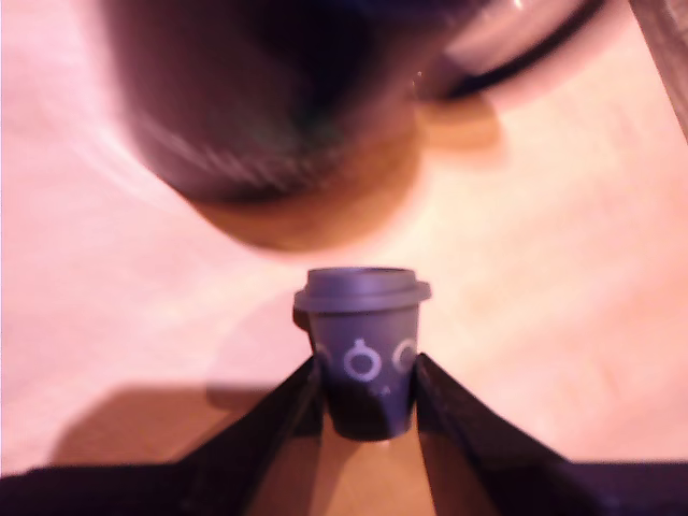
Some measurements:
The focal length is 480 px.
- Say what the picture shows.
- A gripper is holding a small grey lidded cup over a pale surface, with a larger dark, blurry object that has a handle behind it.
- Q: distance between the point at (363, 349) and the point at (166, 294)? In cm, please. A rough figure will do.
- around 6 cm
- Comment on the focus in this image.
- The small cup is fairly sharp, while the gripper fingers and the dark object at the top are blurry.
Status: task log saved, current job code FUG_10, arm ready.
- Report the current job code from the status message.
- The current job code is FUG_10.
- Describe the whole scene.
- A gripper with two dark fingers holds a small grey cup shaped like a takeaway coffee cup, with a lid and pale ring-shaped markings. Behind it, a dark, blurry object that looks like a mug or pitcher with a handle sits near the top of the view. The surface beneath is pale and pinkish, with orange-brown shadows.
